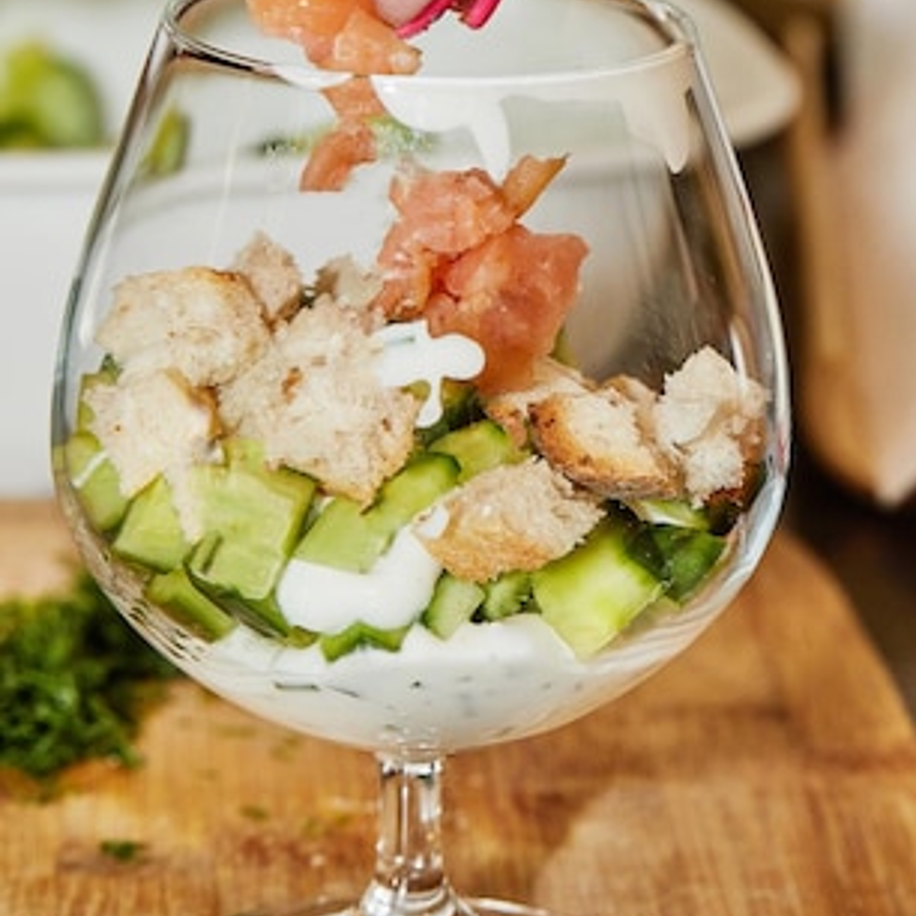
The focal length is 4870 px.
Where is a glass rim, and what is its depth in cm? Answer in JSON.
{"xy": [447, 79], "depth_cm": 57.8}
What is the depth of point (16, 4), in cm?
85.3
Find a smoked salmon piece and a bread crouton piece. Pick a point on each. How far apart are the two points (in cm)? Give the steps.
Smoked salmon piece: at (327, 10), depth ≈ 59.4 cm
Bread crouton piece: at (324, 402), depth ≈ 57.1 cm
Difference in the image plane ≈ 4.8 cm
Depth difference = 59.4 - 57.1 = 2.3 cm
Distance = √(difference in the image plane² + depth difference²) = √(4.8² + 2.3²) = 5.3 cm
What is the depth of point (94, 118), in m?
0.842
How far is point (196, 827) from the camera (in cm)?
67.5
